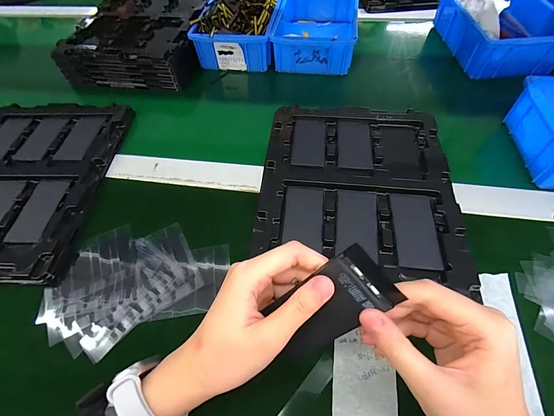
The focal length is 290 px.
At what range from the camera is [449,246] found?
30.6 cm

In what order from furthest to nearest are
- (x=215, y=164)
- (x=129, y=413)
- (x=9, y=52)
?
(x=9, y=52) > (x=215, y=164) > (x=129, y=413)

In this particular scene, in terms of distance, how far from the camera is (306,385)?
25.5cm

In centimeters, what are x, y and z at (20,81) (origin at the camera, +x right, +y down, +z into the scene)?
(-130.4, -64.5, 142.0)

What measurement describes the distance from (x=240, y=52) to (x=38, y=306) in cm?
45.0

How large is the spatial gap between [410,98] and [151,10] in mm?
523

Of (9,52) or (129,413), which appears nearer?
(129,413)

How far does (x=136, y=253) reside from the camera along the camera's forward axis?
32.6cm

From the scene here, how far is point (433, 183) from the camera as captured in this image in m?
0.35

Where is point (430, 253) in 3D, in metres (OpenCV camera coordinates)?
(0.156, 0.045, 0.306)

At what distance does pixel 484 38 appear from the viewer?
42.9 centimetres

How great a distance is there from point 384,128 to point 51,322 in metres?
0.45

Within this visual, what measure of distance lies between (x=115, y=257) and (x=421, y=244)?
33.2 cm

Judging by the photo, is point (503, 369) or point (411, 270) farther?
point (411, 270)

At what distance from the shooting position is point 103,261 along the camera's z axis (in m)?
0.32

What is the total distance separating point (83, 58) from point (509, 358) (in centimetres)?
65.2

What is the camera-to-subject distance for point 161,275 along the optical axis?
1.019ft

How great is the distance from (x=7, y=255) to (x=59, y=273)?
59 millimetres

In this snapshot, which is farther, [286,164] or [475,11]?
[475,11]

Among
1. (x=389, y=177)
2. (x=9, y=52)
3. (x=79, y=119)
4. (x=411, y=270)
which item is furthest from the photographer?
(x=9, y=52)

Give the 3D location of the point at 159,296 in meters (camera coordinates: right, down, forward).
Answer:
(-0.121, 0.090, 0.299)

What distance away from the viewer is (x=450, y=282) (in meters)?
0.29

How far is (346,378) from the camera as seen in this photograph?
10.08 inches
